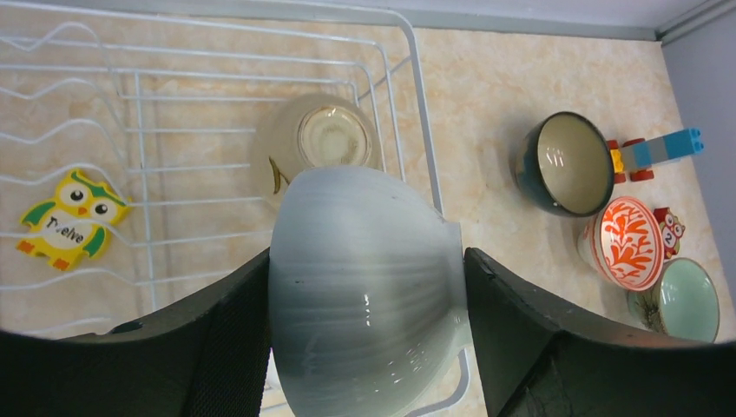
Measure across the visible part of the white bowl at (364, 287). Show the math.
True size ≈ 6.9 cm
Edges: (269, 300), (464, 281)
Apparent size = √((464 − 269)² + (300 − 281)²) = 196 px
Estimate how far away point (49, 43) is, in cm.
30.7
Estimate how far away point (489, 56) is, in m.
0.490
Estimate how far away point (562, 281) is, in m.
0.478
